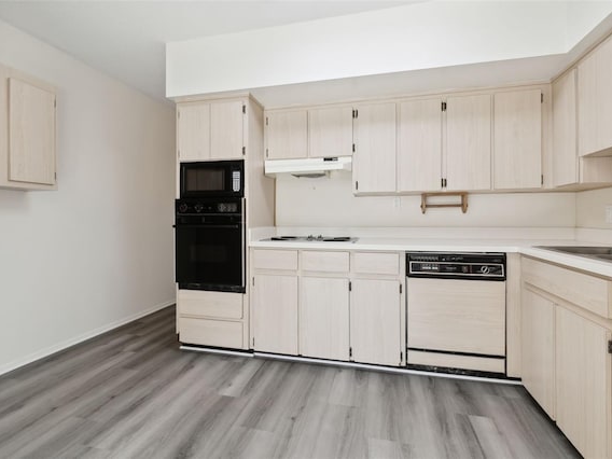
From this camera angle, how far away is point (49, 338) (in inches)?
109

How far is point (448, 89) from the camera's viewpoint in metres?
2.61

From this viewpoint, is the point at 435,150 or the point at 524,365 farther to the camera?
the point at 435,150

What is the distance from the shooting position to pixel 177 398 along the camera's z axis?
6.89 feet

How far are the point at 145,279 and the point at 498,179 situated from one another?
13.1 ft

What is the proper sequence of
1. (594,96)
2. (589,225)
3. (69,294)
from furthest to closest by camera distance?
(69,294), (589,225), (594,96)

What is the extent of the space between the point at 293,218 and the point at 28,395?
8.10ft

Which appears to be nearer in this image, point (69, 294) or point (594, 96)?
point (594, 96)

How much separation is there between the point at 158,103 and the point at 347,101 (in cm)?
270

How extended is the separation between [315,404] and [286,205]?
196 cm

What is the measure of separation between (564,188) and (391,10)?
1.89 metres

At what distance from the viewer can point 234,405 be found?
2013 mm

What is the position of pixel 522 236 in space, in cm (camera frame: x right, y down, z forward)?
(194, 6, 279)

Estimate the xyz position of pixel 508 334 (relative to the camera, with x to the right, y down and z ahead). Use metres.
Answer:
(1.46, 0.76, 2.25)

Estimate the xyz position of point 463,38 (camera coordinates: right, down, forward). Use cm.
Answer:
(111, -134, 218)

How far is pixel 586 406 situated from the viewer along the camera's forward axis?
1437 millimetres

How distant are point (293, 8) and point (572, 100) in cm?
208

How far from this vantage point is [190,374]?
2.44 metres

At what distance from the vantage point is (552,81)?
2.44 meters

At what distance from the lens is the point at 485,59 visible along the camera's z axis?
7.06ft

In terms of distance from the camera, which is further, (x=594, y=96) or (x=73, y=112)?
(x=73, y=112)

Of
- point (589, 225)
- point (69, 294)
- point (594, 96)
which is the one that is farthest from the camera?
point (69, 294)

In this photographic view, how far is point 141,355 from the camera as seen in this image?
278cm
